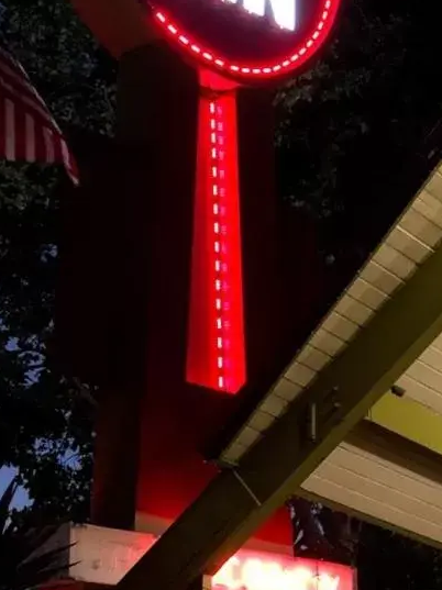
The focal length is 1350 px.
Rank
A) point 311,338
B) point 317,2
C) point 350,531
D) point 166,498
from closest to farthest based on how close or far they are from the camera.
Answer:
1. point 311,338
2. point 166,498
3. point 317,2
4. point 350,531

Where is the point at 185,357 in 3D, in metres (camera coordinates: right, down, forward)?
(-0.38, 0.68, 14.69)

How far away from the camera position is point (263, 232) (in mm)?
16070

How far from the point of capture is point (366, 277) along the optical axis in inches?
428

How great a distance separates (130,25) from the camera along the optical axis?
1526cm

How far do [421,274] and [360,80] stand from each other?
12901 millimetres

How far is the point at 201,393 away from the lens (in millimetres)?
14690

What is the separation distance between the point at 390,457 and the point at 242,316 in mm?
2781

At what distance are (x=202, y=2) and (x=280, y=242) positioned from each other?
3.01 metres

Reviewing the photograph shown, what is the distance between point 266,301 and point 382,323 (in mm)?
4656

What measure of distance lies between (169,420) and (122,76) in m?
4.27

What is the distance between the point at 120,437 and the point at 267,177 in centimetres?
389

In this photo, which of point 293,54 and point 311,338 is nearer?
point 311,338

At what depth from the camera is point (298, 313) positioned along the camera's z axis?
16.2 metres

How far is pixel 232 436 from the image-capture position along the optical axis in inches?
464

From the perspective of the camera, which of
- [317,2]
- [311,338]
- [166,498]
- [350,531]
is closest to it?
[311,338]

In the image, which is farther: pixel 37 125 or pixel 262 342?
pixel 262 342

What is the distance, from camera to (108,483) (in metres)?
14.4

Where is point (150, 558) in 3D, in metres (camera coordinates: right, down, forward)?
(-0.66, 2.44, 12.68)

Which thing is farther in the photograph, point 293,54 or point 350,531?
point 350,531

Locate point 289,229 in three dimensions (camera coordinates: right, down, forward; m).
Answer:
(0.84, -0.81, 16.50)

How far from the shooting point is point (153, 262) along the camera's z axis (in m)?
14.8

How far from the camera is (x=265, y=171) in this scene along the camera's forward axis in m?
16.4
